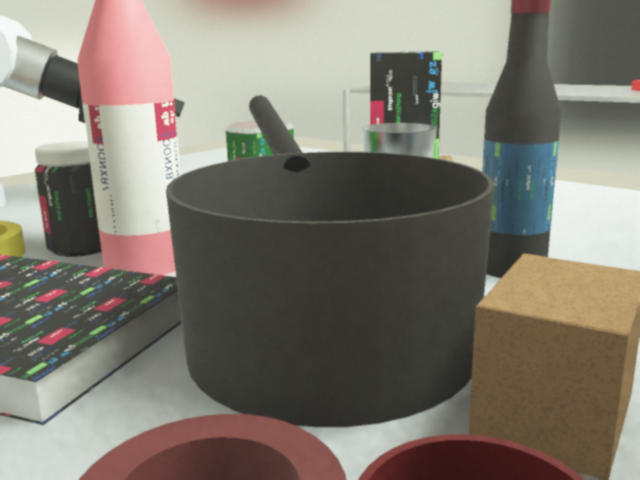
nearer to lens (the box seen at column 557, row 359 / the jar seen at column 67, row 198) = box
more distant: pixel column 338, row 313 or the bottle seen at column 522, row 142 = bottle seen at column 522, row 142
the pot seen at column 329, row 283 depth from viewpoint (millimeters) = 319
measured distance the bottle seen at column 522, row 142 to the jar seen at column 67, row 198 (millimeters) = 410
